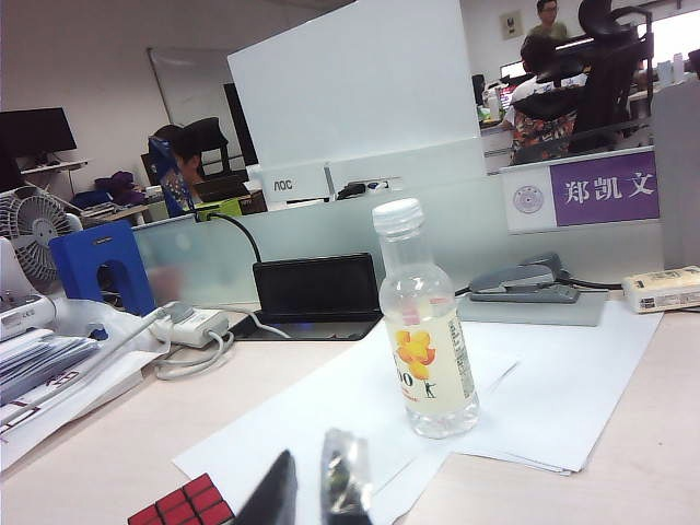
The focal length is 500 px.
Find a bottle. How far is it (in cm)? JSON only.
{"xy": [417, 292], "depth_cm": 39.6}
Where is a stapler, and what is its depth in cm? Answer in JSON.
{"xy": [528, 281], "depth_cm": 63.1}
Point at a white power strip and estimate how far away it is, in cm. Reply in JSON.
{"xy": [672, 289], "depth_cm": 52.8}
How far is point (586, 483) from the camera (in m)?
0.343
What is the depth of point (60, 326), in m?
0.869
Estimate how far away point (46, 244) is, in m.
0.997
